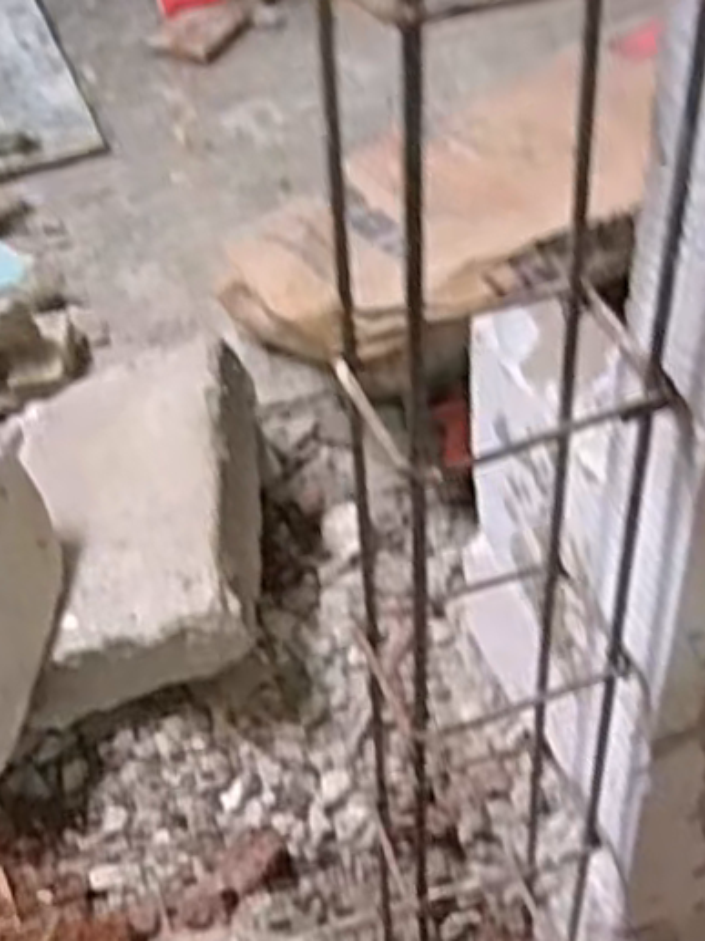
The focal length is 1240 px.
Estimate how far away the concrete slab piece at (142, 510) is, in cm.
99.0
